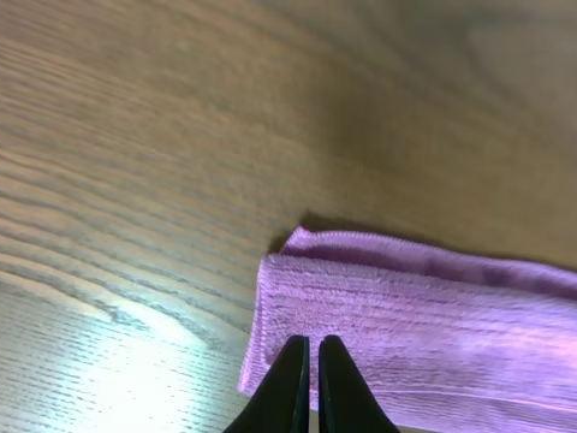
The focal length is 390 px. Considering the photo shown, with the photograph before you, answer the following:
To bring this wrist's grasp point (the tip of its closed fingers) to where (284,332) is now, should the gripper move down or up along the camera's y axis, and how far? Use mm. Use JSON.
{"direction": "down", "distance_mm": 37}

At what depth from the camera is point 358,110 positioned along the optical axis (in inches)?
9.61

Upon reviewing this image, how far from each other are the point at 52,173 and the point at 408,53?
0.229 m

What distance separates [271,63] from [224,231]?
10.7cm

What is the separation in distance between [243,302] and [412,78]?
177 millimetres

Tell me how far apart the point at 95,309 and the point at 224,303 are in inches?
2.98

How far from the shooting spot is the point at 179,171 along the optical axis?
0.240m

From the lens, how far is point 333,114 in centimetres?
24.3

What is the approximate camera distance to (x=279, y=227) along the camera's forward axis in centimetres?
24.3

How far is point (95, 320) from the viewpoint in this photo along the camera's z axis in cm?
23.9

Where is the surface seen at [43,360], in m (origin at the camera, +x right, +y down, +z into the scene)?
(-0.145, 0.085, 0.238)

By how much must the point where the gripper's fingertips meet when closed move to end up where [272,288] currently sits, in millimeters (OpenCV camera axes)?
(-14, 10, 144)

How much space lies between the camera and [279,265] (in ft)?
0.785

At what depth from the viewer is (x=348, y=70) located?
0.798 feet

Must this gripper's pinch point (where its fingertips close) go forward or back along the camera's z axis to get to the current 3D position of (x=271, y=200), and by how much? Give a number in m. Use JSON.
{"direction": "forward", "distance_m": 0.148}

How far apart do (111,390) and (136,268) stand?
0.075 m

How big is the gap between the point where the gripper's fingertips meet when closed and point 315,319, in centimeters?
14.9

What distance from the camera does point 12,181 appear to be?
0.771 ft

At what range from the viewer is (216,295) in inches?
9.54

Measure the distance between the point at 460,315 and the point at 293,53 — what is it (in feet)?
0.649

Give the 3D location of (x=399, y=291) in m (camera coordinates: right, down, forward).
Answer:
(0.070, 0.047, 0.241)

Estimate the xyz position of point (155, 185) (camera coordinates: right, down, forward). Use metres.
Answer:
(-0.079, -0.018, 0.239)
